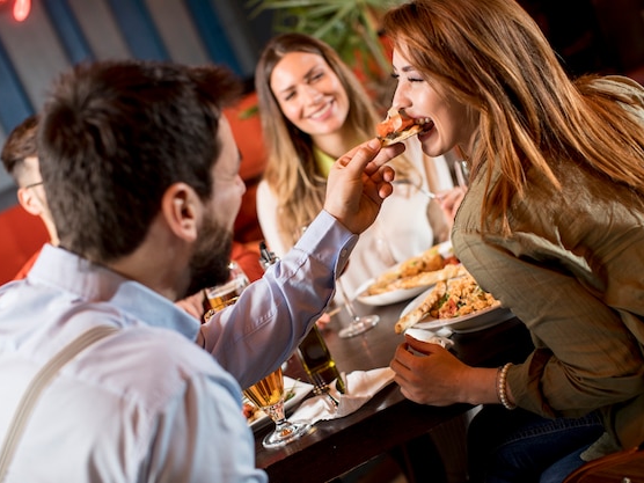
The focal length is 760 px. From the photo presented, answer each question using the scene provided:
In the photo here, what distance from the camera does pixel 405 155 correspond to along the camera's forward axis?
3201 millimetres

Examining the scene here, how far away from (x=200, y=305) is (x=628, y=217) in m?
1.47

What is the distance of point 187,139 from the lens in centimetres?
113

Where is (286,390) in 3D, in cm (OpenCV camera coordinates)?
(-8, 35, 175)

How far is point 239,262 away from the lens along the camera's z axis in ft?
10.6

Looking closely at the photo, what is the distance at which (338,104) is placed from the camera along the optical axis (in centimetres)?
320

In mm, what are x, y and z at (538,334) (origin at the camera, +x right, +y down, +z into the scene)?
(396, 170, 1392)

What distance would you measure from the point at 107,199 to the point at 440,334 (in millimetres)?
948

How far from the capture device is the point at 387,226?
3.08 m

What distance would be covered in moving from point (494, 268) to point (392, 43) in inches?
23.7

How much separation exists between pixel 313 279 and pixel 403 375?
0.28 metres

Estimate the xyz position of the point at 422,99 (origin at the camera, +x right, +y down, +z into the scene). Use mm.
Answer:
(223, -317, 1686)

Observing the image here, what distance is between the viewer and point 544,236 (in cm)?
134

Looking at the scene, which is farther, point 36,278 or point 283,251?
point 283,251

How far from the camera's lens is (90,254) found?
112cm

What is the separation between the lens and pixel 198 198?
3.82ft

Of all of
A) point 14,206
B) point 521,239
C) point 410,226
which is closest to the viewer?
point 521,239

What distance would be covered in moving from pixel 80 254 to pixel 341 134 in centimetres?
223

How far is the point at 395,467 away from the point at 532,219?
233 centimetres

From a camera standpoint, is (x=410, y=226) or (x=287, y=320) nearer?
(x=287, y=320)

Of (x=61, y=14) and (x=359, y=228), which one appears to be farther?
(x=61, y=14)

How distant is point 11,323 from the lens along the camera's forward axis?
1.10 meters

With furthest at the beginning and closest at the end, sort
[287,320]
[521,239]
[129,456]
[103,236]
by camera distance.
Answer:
[287,320]
[521,239]
[103,236]
[129,456]
